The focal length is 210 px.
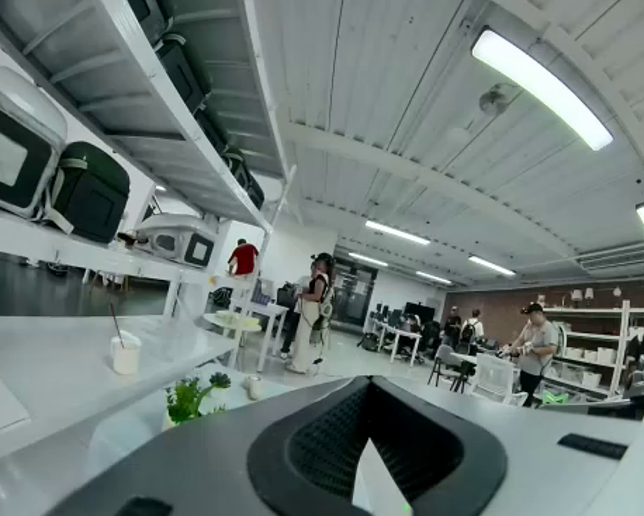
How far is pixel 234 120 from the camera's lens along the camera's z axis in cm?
111.0

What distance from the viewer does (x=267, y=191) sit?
4.428m

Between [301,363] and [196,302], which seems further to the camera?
[301,363]

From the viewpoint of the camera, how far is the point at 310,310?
2.640 meters

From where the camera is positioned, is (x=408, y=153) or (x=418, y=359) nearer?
(x=408, y=153)

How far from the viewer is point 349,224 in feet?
15.173

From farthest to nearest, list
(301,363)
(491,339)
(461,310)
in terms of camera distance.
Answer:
(461,310), (491,339), (301,363)

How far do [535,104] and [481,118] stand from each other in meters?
0.483

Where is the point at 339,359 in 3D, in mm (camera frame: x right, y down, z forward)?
(270, 1827, 3591)

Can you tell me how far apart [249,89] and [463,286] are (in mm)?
5415

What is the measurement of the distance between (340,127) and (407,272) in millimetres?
3519

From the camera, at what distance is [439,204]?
2.838 meters

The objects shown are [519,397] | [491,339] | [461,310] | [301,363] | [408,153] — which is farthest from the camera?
[461,310]

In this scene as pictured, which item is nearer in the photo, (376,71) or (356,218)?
(376,71)

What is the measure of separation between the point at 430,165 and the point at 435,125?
59.5cm

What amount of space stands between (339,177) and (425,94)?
74.65 inches

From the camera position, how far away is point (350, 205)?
4.021m

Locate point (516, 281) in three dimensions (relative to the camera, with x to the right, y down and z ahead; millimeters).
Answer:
(4318, 507, 3502)

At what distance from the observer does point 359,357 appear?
395.2cm

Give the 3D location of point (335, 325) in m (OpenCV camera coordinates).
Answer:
(0.299, 1.674, 5.113)

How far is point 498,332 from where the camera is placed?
11.484ft

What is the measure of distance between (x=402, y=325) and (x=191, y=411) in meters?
4.536

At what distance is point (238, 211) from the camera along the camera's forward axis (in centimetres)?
127.6
